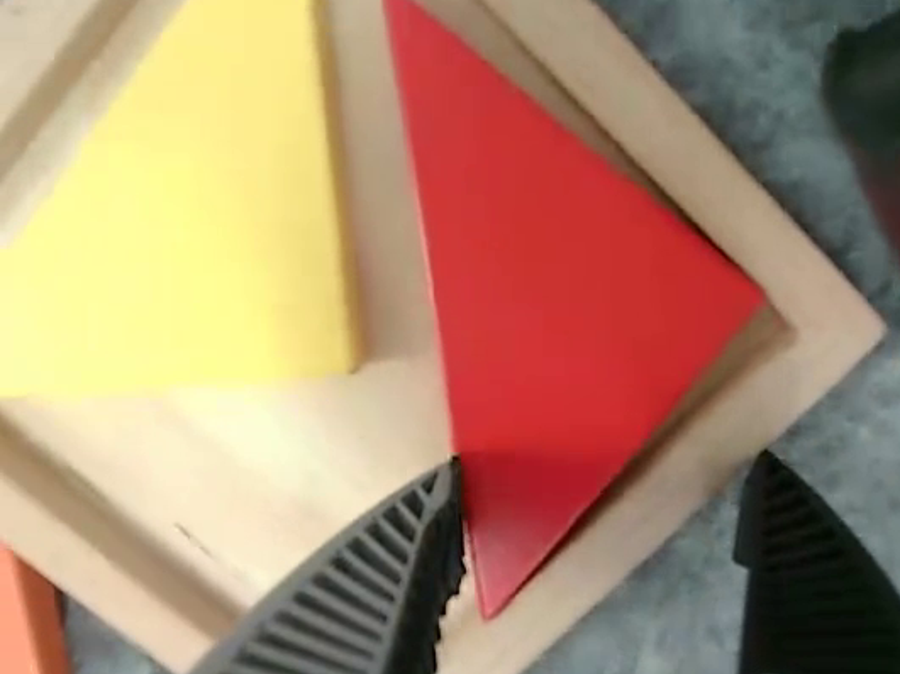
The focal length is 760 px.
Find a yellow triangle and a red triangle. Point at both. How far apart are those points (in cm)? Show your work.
Yellow triangle: at (188, 232), depth ≈ 11.2 cm
Red triangle: at (560, 353), depth ≈ 11.5 cm
Difference across the image ≈ 5.7 cm
Depth difference = 11.5 - 11.2 = 0.3 cm
Total distance = √(difference across the image² + depth difference²) = √(5.7² + 0.3²) = 5.7 cm
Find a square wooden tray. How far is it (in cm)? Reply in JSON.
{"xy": [797, 341], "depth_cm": 11.7}
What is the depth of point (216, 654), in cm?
8.4
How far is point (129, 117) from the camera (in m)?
0.108
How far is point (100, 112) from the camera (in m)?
0.109
